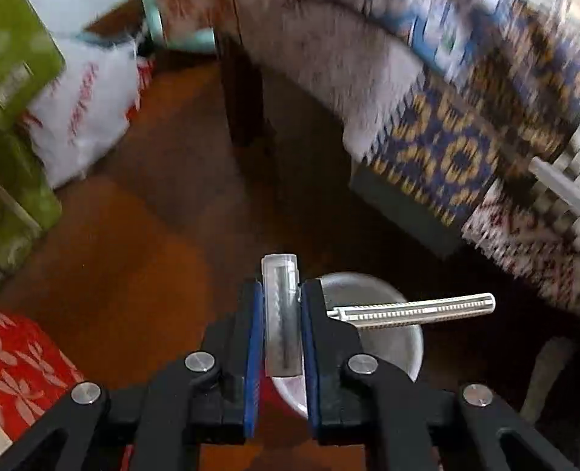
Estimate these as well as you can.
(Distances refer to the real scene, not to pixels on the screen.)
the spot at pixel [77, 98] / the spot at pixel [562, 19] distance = 79 cm
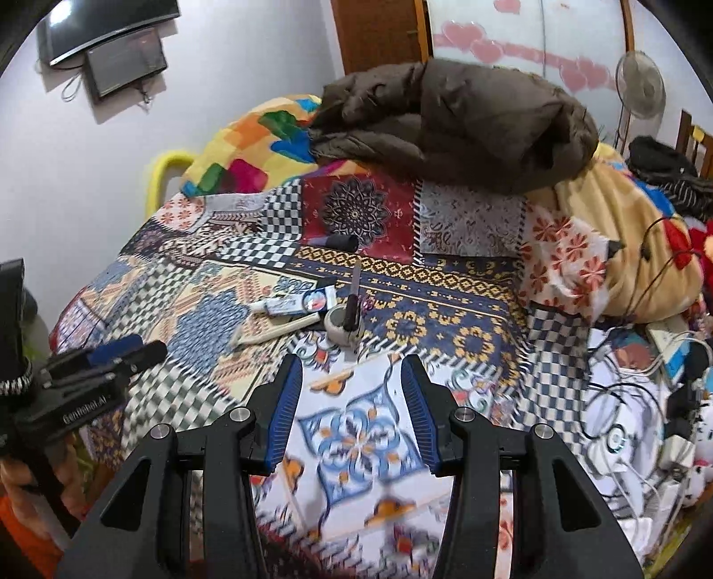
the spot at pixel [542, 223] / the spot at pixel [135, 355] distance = 41 cm
